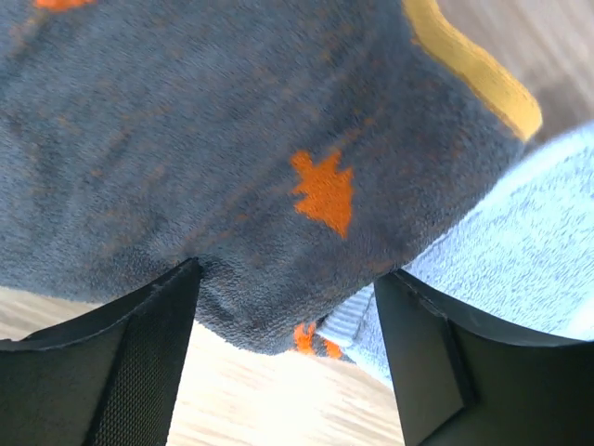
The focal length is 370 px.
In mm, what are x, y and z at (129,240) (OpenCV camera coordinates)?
(-65, 6, 141)

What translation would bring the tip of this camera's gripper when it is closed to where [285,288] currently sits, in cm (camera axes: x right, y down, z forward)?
(-0.1, 0.6, -1.1)

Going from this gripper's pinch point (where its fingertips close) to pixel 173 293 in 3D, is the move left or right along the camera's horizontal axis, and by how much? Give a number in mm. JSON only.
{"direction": "left", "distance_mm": 37}

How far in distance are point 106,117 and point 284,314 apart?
9.3cm

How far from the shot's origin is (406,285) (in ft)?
0.37

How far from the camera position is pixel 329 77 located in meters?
0.12

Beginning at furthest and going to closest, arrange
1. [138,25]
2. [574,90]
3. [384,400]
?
[384,400] → [574,90] → [138,25]

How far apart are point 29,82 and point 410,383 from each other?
0.15 m

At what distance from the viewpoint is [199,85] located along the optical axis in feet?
0.39

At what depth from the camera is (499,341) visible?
0.07m

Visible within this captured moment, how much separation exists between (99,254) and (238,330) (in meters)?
0.06

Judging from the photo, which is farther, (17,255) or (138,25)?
(17,255)

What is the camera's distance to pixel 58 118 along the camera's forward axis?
11.9 cm

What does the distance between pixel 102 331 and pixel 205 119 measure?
0.07 meters

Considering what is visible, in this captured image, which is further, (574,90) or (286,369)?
(286,369)

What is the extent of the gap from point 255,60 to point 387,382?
14.1cm

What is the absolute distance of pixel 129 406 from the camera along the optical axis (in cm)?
8.5

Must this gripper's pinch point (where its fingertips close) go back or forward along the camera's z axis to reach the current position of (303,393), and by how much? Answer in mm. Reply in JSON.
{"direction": "forward", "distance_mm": 52}

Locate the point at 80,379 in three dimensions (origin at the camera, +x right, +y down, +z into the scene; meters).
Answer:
(-0.039, 0.028, 0.065)

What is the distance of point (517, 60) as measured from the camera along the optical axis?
0.408 ft

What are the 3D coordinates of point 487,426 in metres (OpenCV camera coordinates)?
(0.037, 0.039, 0.070)

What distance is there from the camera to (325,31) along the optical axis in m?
0.11

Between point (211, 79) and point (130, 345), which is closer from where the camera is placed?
point (130, 345)

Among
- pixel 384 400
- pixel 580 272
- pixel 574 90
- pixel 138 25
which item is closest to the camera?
pixel 138 25

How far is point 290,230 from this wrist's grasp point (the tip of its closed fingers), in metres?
0.02

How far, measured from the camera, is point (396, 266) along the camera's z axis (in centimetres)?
13.1
